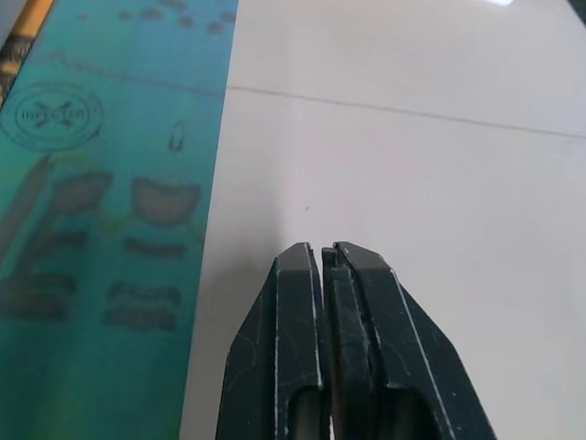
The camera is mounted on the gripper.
Q1. distance camera the surface at [247, 199]
Use a full sentence.
A1. The photo places the surface at [247, 199] at a depth of 0.149 m.

Q2. So how far is the surface at [393, 310] from the surface at [216, 249]? Reply in plain English.
A2. Straight-line distance, the surface at [393, 310] to the surface at [216, 249]: 0.075 m.

Q3. Give me the depth of the surface at [152, 115]. Use a full sentence.
A3. The surface at [152, 115] sits 0.147 m from the camera.

Q4. Give me the depth of the surface at [56, 399]. Use a full sentence.
A4. The camera is separated from the surface at [56, 399] by 0.093 m.

